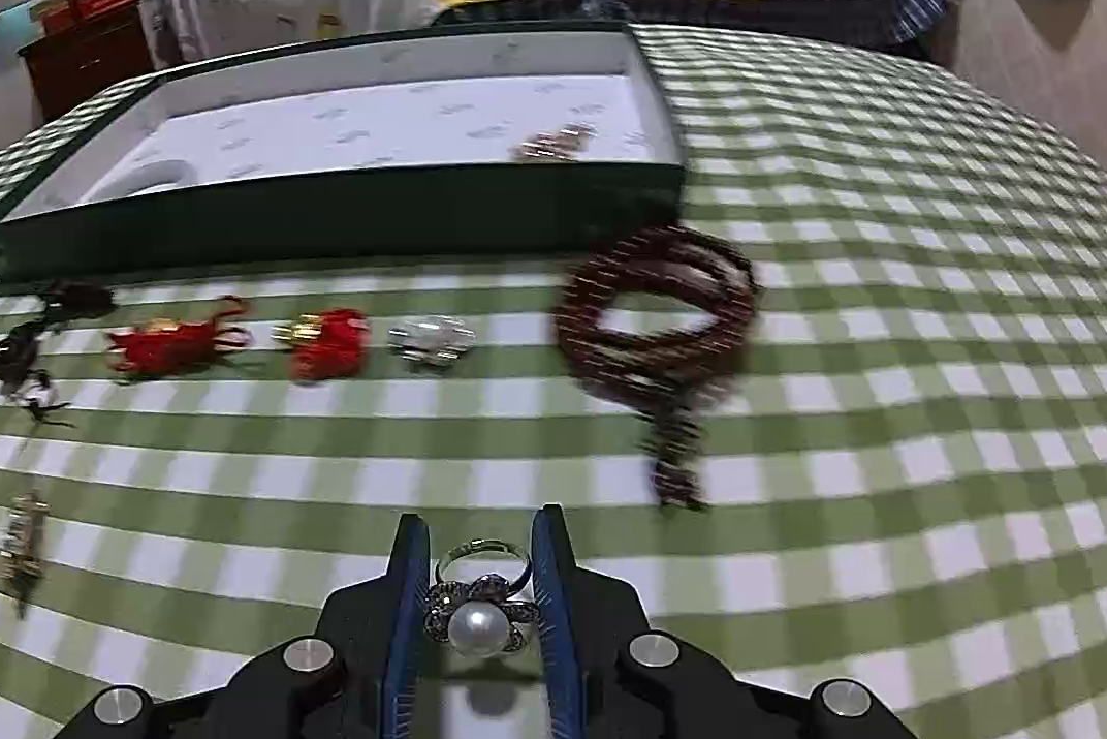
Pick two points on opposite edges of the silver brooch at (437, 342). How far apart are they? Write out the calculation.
True span: about 2.6 cm
Edge pixels: (387, 342), (474, 342)
Span in the image = 474 - 387 = 87 px
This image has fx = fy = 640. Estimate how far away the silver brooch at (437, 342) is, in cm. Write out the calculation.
Depth = focal length * true span / span in the image = 640 * 2.6 / 87 = 19.1 cm
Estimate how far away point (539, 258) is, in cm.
22.0
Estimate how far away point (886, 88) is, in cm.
35.7
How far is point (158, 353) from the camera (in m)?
0.19
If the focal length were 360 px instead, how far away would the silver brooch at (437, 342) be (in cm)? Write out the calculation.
Depth = focal length * true span / span in the image = 360 * 2.6 / 87 = 10.8 cm
